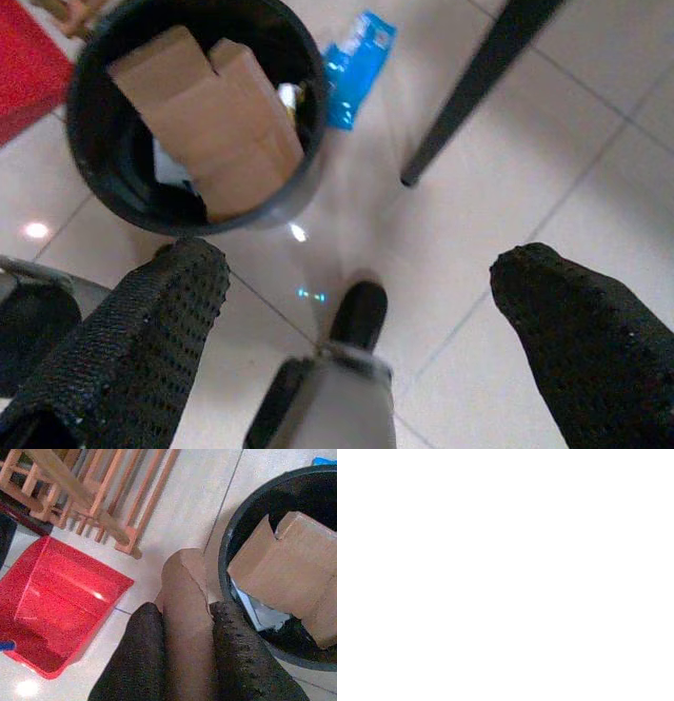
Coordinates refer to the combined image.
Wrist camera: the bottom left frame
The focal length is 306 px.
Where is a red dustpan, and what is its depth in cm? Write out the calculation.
Position in the image: (53, 606)
Edges: (6, 572), (94, 635)
Span in the image = sqrt((94 - 6)^2 + (635 - 572)^2) = 108 px
Real span: about 24.9 cm
Distance from the camera = focal length * real span / span in the image = 306 * 24.9 / 108 = 70.5 cm
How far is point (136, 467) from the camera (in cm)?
67.9
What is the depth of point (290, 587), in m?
0.491
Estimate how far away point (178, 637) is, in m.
0.082
